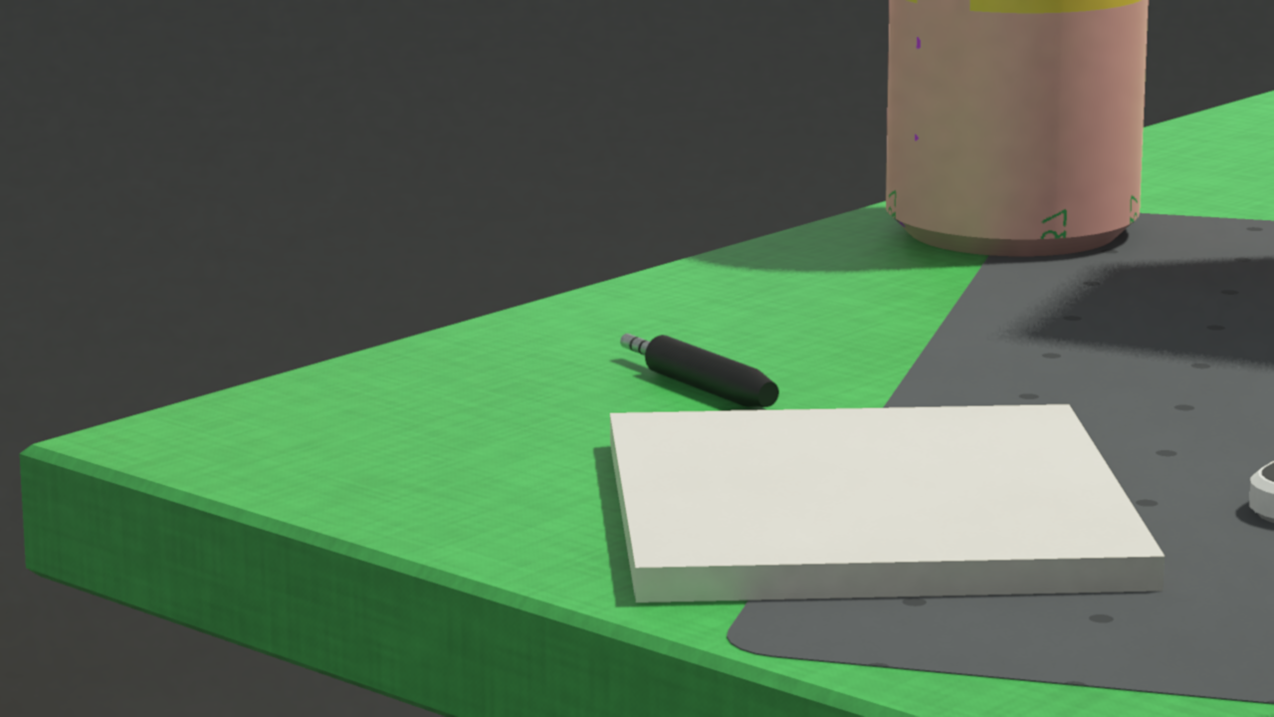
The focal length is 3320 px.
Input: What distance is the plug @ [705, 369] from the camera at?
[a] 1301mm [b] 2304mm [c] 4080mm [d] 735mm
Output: d
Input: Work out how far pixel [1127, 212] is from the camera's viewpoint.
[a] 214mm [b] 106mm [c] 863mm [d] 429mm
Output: c
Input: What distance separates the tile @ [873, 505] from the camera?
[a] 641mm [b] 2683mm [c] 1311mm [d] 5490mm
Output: a
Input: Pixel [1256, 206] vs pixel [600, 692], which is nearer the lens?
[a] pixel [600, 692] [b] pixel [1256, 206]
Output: a
